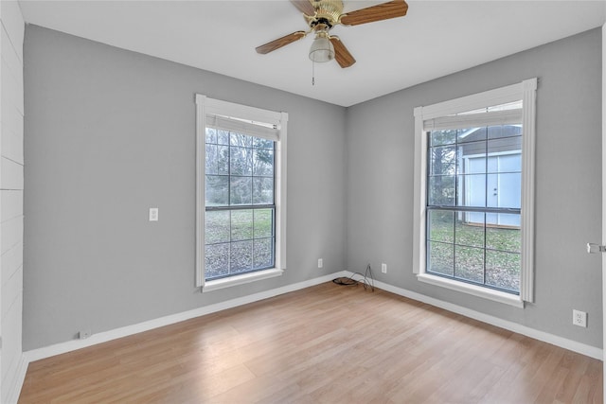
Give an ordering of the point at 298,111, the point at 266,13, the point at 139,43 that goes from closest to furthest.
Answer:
the point at 266,13, the point at 139,43, the point at 298,111

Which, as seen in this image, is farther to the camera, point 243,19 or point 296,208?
point 296,208

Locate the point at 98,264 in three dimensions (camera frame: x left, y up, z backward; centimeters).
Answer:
(167, -51, -247)

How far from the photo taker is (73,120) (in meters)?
2.35

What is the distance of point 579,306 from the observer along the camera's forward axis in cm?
234

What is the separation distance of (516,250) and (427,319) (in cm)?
104

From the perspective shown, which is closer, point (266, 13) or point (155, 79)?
point (266, 13)

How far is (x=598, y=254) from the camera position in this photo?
222 centimetres

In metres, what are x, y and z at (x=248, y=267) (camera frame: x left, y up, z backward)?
(0.63, -0.75, -3.48)

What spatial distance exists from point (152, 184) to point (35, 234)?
88 centimetres

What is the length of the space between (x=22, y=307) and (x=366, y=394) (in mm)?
2447

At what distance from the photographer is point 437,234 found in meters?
3.37

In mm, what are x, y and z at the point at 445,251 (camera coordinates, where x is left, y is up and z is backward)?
(-1561, -540, -3309)

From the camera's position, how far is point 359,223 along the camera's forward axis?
163 inches

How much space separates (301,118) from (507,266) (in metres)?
2.73

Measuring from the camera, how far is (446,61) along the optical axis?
9.17 feet

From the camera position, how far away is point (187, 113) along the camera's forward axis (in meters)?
2.90

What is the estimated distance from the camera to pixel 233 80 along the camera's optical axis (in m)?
3.20

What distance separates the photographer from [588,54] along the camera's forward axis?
227 cm

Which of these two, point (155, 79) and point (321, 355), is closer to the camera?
point (321, 355)

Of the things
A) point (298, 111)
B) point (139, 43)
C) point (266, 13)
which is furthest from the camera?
point (298, 111)

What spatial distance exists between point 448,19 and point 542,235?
1885 millimetres

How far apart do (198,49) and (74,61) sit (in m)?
0.94
